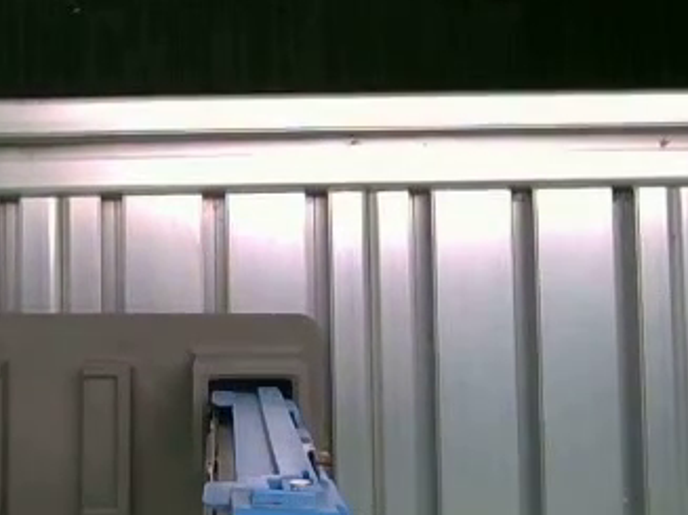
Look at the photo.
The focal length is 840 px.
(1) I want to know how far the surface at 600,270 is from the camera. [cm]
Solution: 33.7 centimeters.
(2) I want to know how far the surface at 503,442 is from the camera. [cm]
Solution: 33.1 centimeters.
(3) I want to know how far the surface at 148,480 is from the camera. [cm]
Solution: 30.0 centimeters.
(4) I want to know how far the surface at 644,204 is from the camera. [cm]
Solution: 34.0 centimeters.
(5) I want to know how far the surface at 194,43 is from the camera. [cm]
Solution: 111.0 centimeters.
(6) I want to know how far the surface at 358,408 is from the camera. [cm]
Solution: 32.3 centimeters.
